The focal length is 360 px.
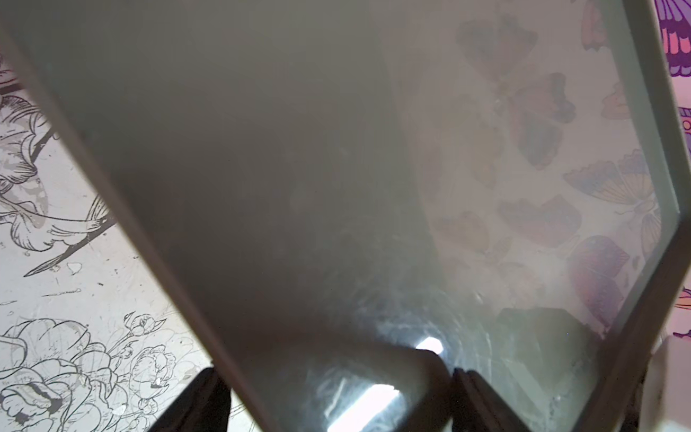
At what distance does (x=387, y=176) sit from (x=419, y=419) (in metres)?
0.073

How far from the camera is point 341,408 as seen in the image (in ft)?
0.336

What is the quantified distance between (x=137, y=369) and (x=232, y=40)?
0.246 m

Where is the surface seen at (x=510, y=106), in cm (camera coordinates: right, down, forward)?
(5.2, -3.3, 11.1)

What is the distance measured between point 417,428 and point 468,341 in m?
0.030

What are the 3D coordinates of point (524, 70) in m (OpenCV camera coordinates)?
(0.058, -0.044, 0.114)

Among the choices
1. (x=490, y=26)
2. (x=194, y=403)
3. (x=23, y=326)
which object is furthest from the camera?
(x=23, y=326)

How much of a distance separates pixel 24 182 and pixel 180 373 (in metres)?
0.150

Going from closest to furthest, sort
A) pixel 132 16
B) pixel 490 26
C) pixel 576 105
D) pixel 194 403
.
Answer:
pixel 132 16 → pixel 194 403 → pixel 490 26 → pixel 576 105

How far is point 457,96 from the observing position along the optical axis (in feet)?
0.328

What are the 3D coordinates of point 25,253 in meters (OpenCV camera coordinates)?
(-0.188, 0.020, 0.209)

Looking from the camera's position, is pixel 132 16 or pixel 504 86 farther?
pixel 504 86

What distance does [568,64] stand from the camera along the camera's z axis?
0.405 feet

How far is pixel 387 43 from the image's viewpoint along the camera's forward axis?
3.38 inches

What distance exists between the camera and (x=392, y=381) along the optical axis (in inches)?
4.32

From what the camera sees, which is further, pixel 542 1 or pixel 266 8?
pixel 542 1

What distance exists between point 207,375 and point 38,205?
0.649ft

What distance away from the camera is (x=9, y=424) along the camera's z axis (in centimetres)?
21.0

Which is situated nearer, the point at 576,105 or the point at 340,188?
the point at 340,188

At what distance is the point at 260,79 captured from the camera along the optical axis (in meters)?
0.068

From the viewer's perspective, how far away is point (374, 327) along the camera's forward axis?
0.104 meters

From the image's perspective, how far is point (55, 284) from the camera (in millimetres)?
217
